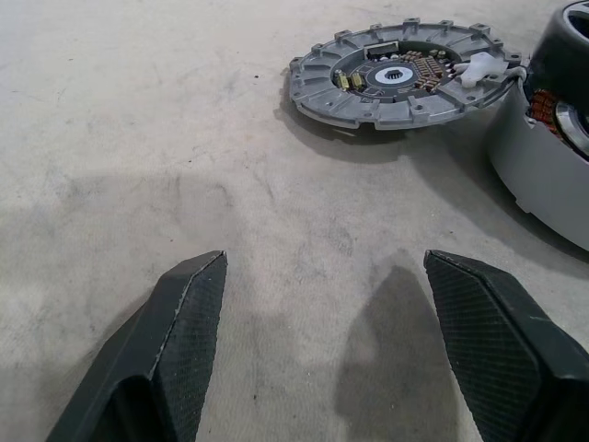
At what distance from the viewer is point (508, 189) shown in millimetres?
129

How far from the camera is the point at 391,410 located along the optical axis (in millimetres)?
82

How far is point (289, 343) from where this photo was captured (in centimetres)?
9.1

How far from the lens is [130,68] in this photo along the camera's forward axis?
178mm

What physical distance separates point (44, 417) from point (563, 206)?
14.3cm

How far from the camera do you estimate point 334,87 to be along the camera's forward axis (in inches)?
5.95

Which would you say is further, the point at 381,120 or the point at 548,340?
the point at 381,120

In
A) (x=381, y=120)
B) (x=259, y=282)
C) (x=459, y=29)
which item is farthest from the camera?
(x=459, y=29)

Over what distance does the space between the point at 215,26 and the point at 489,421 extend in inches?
8.75

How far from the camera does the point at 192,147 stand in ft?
0.464

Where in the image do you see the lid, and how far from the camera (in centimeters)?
(400, 73), 15.1 centimeters

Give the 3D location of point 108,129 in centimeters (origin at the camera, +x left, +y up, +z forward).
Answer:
(7.7, 3.7, 14.9)

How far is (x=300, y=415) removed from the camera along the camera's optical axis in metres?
0.081

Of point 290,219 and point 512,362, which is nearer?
point 512,362

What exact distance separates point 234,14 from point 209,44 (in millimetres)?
42

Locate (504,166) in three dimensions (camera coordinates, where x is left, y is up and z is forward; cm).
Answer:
(-7.1, 1.8, 12.2)

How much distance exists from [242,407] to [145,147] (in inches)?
4.08

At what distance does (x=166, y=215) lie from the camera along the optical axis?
120 millimetres
